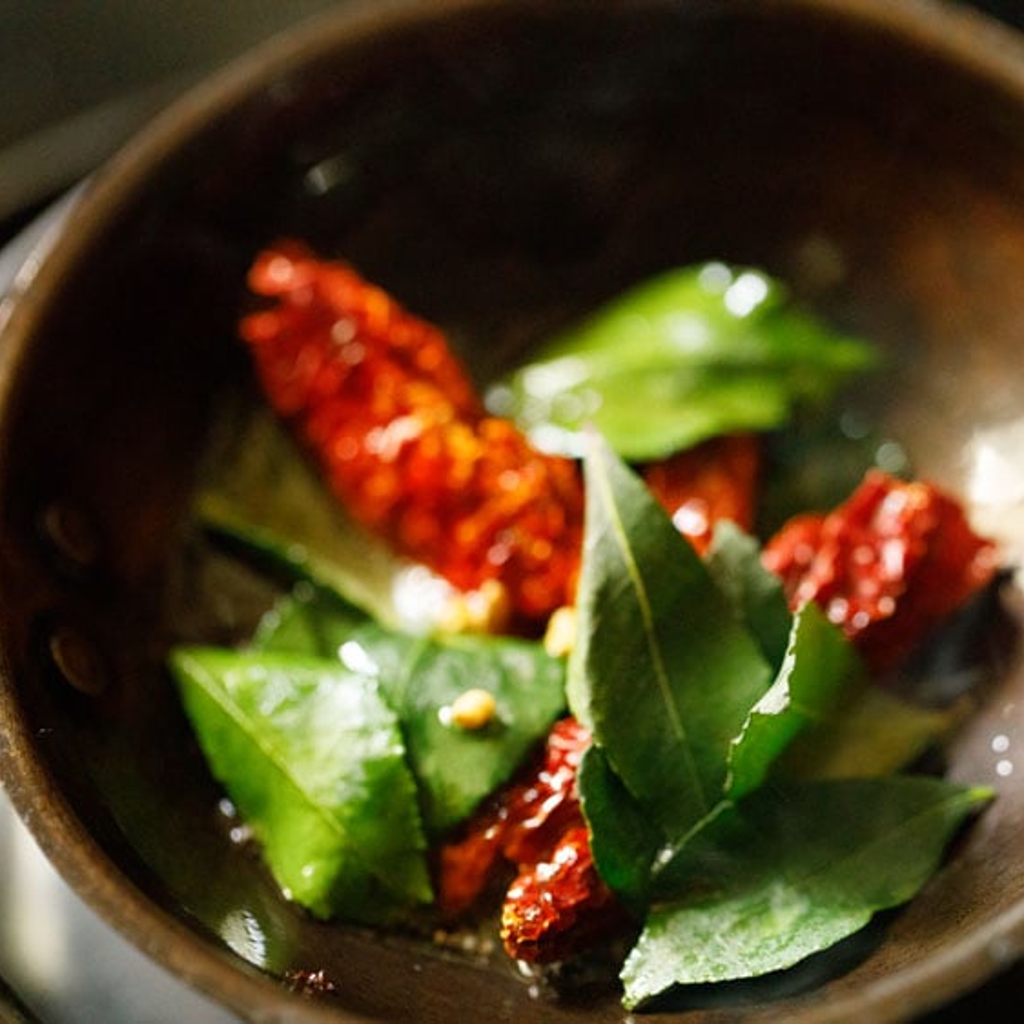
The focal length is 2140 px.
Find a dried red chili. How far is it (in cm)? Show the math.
Position in the image: (412, 432)
Edge pixels: (252, 268), (569, 600)
Size in the image = sqrt((569 - 252)**2 + (600 - 268)**2) = 459 px
True size ~ 4.4 cm
Distance from the camera = focal length * true size / size in the image = 2140 * 4.4 / 459 = 20.5 cm
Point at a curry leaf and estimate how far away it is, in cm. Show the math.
Position in the image: (655, 651)
Edge pixels: (596, 436), (695, 822)
Size in the image = sqrt((695 - 596)**2 + (822 - 436)**2) = 398 px
True size ~ 3.3 cm
Distance from the camera = focal length * true size / size in the image = 2140 * 3.3 / 398 = 17.7 cm
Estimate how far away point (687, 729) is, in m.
0.176
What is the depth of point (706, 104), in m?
0.214
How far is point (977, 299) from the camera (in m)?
0.211
